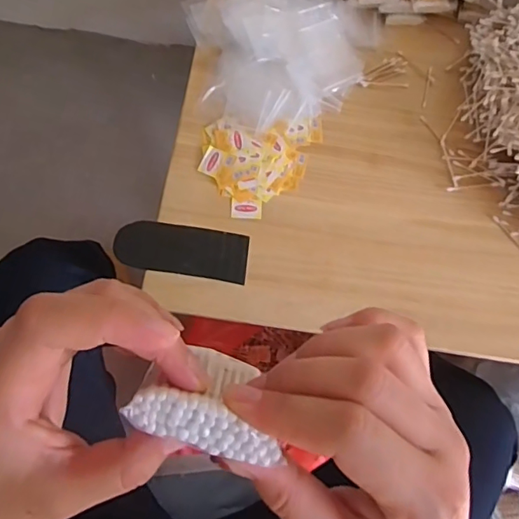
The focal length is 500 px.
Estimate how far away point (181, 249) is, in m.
0.61
